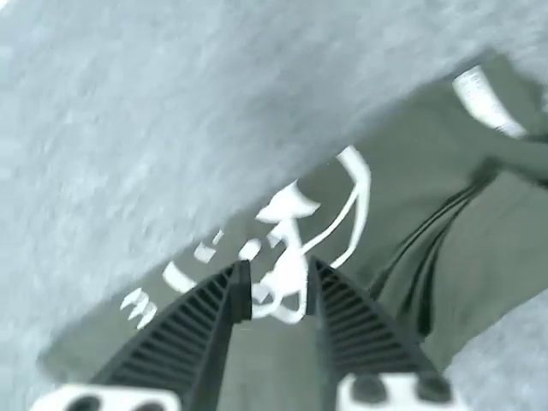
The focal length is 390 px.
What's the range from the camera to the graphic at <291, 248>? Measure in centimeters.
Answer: 21.6 cm.
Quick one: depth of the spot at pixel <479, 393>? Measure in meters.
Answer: 0.225 m.
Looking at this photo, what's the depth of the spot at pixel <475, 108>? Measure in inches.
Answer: 7.9 in.
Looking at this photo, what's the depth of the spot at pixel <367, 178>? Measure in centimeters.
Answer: 20.8 cm.
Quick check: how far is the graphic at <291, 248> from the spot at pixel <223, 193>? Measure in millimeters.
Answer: 50 mm.
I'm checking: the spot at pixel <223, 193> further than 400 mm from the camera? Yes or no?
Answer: No.
